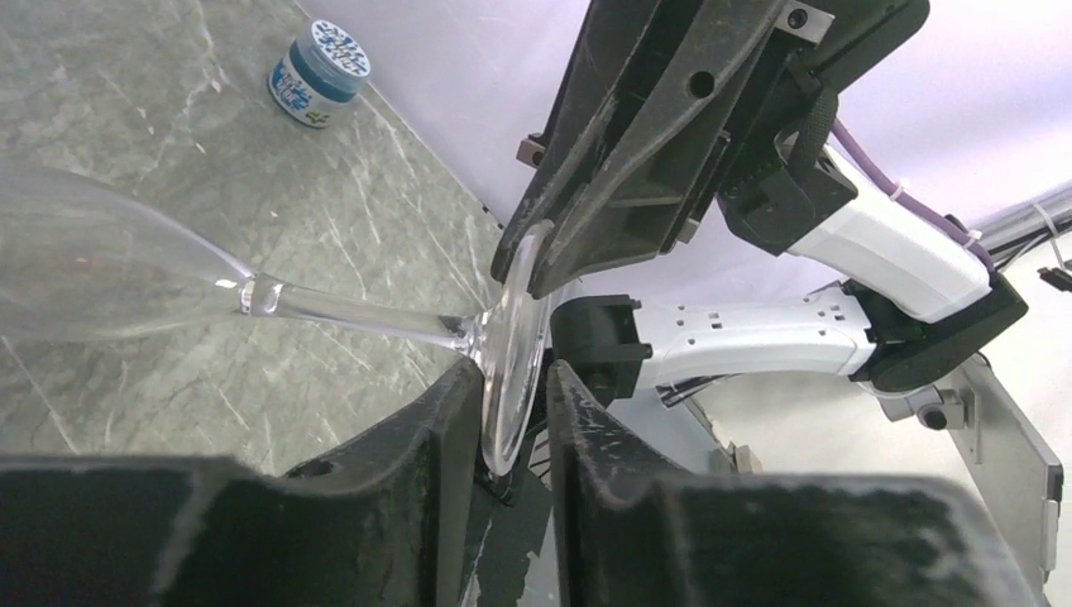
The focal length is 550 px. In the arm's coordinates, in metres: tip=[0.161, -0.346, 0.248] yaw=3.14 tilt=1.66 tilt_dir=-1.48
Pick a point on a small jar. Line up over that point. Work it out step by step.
Small jar: pixel (317, 76)
Spot straight below the gripper: (170, 586)
Error right in the image ≈ -0.084 m (measured parallel to the ground, though from here the point appears right of the landing spot)
Error up in the image ≈ 0.373 m
Image right, in the arm's axes = (cos(yaw), sin(yaw)) = (cos(3.14), sin(3.14)) = (-1.000, 0.002)
Image up, in the arm's axes = (-sin(yaw), cos(yaw)) = (-0.002, -1.000)
Move = error right × image right + error up × image up = -0.084 × (-1.000, 0.002) + 0.373 × (-0.002, -1.000) = (0.083, -0.373) m
New position = tip + move = (0.161, -0.346) + (0.083, -0.373) = (0.244, -0.719) m
Length of the move = √(0.083² + (-0.373)²) = 0.382 m
Lined up before moving (within 0.02 m)? 0.382 ≥ 0.02, so no
